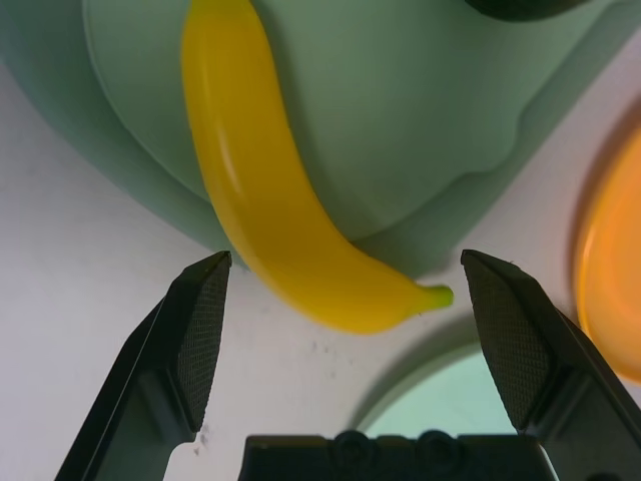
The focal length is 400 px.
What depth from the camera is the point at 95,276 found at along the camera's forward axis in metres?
0.167

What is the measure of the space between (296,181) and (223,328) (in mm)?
78

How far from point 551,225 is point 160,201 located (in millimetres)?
191

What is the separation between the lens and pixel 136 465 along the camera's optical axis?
0.239 feet

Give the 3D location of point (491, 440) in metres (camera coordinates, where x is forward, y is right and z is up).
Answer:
(0.064, 0.029, -0.033)

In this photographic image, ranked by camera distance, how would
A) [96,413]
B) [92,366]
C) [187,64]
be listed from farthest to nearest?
[92,366]
[187,64]
[96,413]

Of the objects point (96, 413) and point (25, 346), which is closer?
point (96, 413)

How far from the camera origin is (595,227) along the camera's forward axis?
0.208 metres

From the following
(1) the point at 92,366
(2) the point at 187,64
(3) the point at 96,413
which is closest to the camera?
(3) the point at 96,413

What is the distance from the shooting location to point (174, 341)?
0.084 meters

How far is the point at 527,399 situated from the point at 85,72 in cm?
17.4

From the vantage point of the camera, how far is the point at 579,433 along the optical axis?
77mm

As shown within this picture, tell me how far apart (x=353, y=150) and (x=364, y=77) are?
0.030m

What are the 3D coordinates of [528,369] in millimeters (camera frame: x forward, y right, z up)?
(88, 48, -29)

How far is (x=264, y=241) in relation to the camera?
159mm

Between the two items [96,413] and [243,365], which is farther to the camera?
[243,365]

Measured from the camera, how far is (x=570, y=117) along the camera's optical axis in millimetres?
185

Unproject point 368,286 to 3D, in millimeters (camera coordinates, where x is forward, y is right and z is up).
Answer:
(176, 23, -21)

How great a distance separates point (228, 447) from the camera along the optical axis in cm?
20.5

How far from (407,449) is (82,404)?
0.179 meters

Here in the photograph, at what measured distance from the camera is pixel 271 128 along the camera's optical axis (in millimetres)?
154

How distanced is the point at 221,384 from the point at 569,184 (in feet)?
0.656

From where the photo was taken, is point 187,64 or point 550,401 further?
point 187,64
